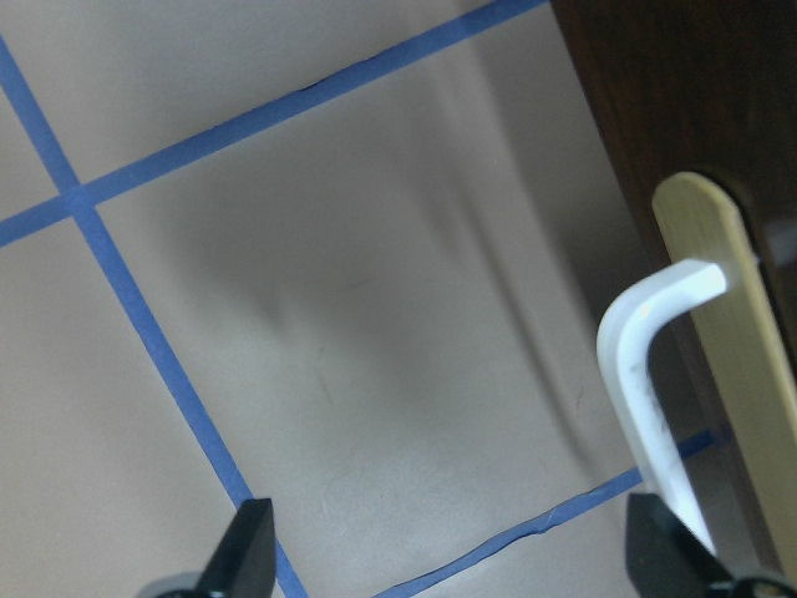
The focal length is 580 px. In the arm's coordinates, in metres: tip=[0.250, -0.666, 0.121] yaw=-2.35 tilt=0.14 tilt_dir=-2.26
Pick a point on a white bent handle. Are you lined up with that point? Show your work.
White bent handle: pixel (690, 283)
Where the gripper would land: (394, 393)
Error right in the image ≈ 0.052 m
Error up in the image ≈ 0.063 m
Image right, in the arm's axes = (cos(yaw), sin(yaw)) = (cos(-2.35), sin(-2.35)) = (-0.703, -0.711)
Image up, in the arm's axes = (-sin(yaw), cos(yaw)) = (0.711, -0.703)
Move = error right × image right + error up × image up = 0.052 × (-0.703, -0.711) + 0.063 × (0.711, -0.703) = (0.008, -0.081) m
Target = tip + move = (0.250, -0.666) + (0.008, -0.081) = (0.258, -0.747) m
Length of the move = √(0.008² + (-0.081)²) = 0.081 m
Lined up (within 0.02 m)? 0.081 ≥ 0.02, so no
